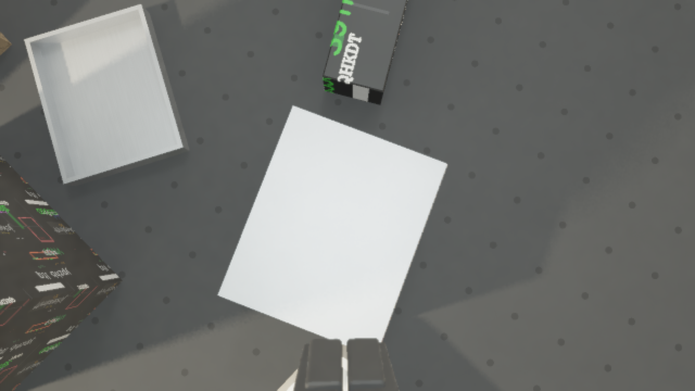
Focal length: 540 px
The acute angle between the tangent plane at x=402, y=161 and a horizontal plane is 0 degrees.
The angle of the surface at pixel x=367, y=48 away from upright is 90 degrees.
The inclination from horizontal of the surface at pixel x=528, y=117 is 0 degrees.
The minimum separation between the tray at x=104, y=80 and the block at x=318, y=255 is 6.2 centimeters.
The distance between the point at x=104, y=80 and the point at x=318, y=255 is 18.3 centimeters.
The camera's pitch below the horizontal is 86 degrees.
